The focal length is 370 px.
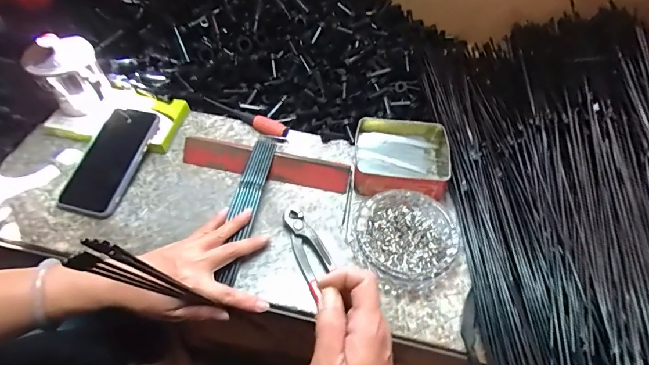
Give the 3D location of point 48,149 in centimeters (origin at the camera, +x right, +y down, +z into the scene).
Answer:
(-40.1, -4.8, 53.9)

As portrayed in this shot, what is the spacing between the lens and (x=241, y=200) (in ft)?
1.533

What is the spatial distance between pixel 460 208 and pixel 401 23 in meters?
0.401

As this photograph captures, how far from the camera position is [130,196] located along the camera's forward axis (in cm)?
49.3

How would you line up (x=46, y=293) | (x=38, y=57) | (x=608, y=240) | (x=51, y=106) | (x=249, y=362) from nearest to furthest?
(x=46, y=293)
(x=608, y=240)
(x=38, y=57)
(x=51, y=106)
(x=249, y=362)

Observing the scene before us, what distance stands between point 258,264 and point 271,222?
0.061 metres

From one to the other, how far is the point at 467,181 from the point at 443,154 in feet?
0.214

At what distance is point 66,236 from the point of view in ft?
1.485

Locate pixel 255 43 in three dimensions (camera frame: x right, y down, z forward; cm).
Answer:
(-11.6, -23.4, 62.9)

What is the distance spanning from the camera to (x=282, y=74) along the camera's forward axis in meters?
0.620

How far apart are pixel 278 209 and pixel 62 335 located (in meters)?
0.344

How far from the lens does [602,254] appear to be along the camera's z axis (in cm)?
41.2

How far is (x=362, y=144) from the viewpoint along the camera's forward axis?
53.9cm

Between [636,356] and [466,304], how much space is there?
0.153m

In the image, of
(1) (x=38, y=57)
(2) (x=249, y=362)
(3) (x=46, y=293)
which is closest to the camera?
(3) (x=46, y=293)

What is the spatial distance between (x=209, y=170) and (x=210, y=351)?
64.7 centimetres

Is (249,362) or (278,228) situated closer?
(278,228)

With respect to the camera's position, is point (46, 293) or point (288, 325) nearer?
point (46, 293)

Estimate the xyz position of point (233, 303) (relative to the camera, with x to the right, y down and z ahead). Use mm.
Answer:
(-97, 128, 394)

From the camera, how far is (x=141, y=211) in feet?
1.570

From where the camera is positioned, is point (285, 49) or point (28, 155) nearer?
point (28, 155)

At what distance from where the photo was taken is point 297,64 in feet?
1.986

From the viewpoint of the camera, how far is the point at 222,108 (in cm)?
59.5
